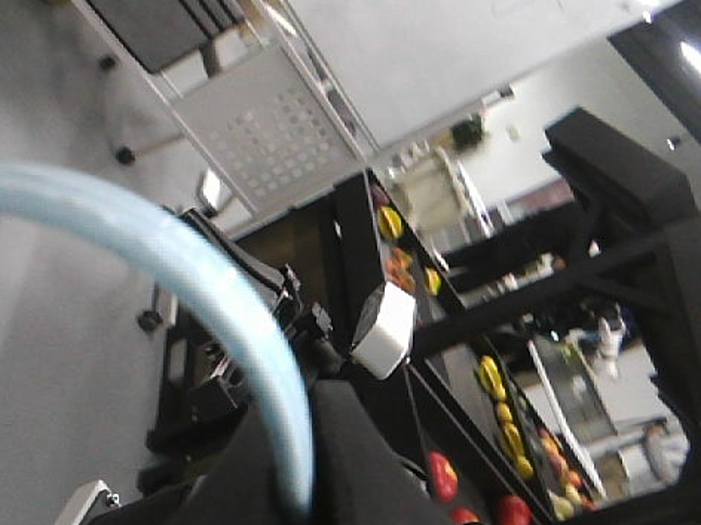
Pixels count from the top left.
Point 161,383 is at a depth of 81.7 inches.
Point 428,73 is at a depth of 76.7 inches.
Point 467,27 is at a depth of 73.4 inches.
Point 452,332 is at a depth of 63.8 inches.
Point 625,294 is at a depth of 56.4 inches.
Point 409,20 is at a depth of 72.5 inches.
